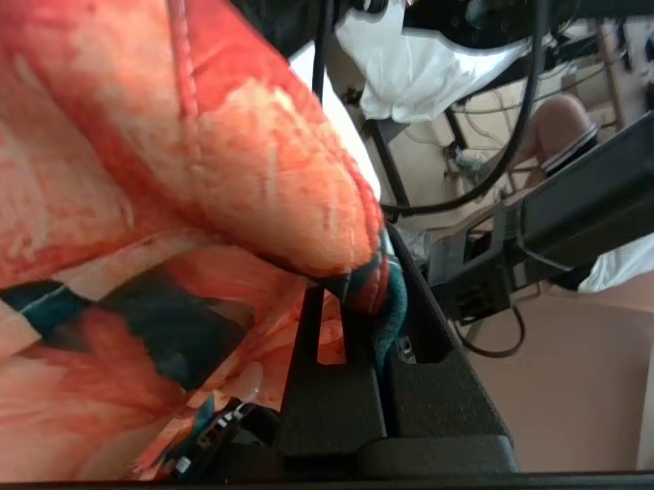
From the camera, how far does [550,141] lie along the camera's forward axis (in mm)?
1538

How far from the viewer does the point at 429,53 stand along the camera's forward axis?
95.8cm

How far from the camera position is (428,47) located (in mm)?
953

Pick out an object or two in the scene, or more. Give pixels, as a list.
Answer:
- shirt [84, 171]

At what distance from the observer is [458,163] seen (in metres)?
1.867

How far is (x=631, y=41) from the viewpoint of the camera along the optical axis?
3.373ft
